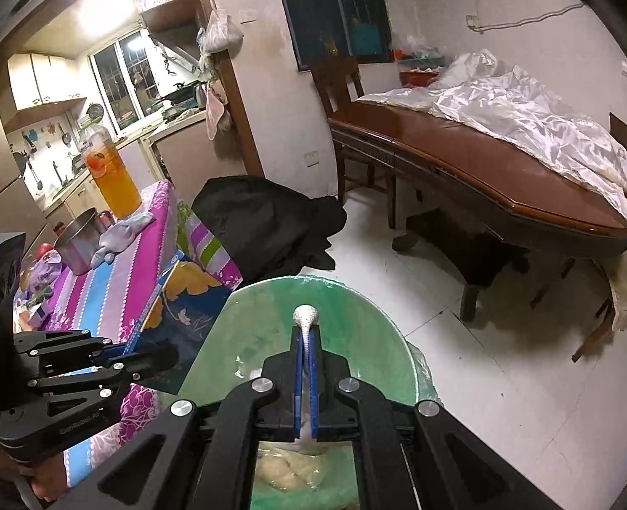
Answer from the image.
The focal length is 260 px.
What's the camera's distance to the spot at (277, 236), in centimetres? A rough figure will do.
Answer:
Around 132cm.
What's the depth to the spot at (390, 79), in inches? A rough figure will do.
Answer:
Around 58in.
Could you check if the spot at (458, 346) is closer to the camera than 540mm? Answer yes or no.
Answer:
No.
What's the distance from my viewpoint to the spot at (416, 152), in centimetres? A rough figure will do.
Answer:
Around 46cm.
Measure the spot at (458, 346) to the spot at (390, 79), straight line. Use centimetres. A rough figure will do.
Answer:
Around 170cm.
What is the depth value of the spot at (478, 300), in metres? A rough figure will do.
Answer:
Around 0.98m.
